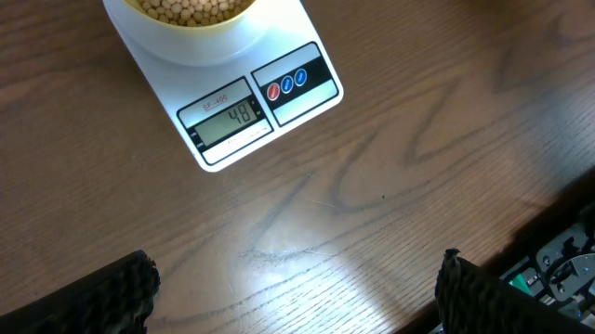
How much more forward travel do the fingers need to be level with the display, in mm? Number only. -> 192
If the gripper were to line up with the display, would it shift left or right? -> left
